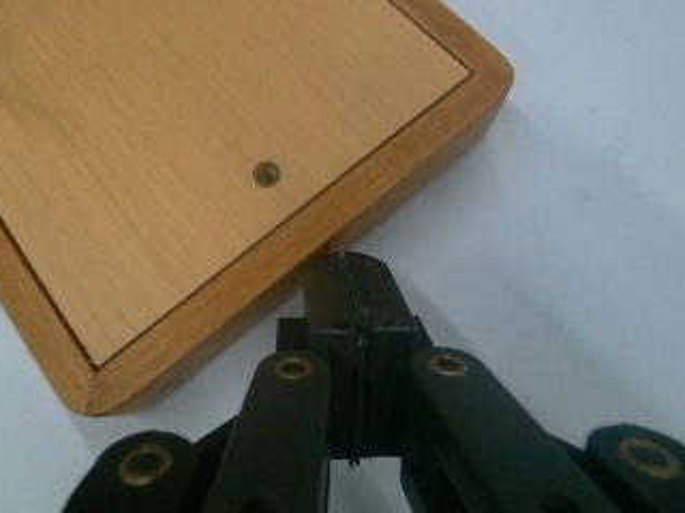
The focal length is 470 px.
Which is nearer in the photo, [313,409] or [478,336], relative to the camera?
[313,409]

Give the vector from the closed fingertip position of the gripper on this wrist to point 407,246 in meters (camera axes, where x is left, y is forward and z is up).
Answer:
(-0.018, 0.008, 0.009)

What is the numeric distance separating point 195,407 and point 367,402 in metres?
0.051

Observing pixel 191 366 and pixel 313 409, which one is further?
pixel 191 366

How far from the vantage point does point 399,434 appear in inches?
3.06

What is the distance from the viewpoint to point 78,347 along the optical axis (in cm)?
9.4

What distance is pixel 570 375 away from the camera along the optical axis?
0.112 metres

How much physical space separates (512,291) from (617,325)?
25 mm

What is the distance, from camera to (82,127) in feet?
0.356

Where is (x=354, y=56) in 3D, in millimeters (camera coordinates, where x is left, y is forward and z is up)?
(-3, 113, 49)

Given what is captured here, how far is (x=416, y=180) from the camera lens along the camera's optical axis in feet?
0.373

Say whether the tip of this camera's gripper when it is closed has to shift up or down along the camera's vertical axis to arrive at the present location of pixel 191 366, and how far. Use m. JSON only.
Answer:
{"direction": "down", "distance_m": 0.019}

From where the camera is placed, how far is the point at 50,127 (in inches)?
4.27

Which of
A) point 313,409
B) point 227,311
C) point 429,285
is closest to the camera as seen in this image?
point 313,409

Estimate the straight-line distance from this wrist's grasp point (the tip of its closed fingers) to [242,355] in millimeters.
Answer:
28

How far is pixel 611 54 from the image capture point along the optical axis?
5.35 inches

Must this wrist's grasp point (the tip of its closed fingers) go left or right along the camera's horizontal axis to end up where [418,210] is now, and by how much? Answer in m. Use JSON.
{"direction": "right", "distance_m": 0.021}

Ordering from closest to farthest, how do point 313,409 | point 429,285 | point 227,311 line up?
point 313,409, point 227,311, point 429,285

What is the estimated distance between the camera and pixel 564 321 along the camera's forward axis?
115mm

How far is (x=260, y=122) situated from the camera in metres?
0.109

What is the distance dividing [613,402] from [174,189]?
111mm

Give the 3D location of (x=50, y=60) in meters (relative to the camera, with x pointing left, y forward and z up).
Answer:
(0.076, 0.113, 0.051)

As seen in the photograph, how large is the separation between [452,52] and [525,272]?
2.21 inches

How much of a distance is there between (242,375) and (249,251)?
3.0cm

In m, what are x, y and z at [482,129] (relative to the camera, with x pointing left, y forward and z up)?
(-0.035, 0.120, 0.032)

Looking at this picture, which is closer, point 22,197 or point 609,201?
point 22,197

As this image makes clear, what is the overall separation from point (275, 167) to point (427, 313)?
5.0cm
